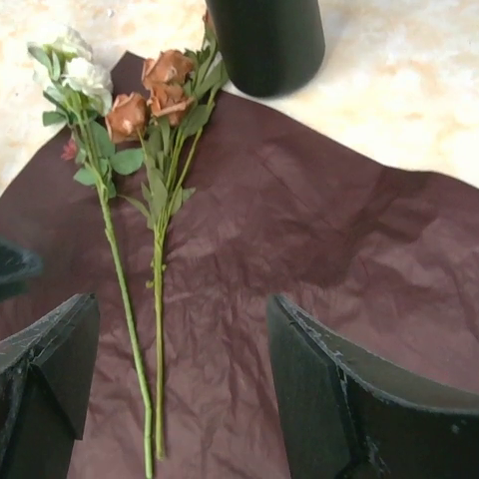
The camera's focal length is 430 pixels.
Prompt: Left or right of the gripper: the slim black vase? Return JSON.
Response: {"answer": "right"}

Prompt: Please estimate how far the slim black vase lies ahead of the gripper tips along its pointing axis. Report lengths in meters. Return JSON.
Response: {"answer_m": 0.295}

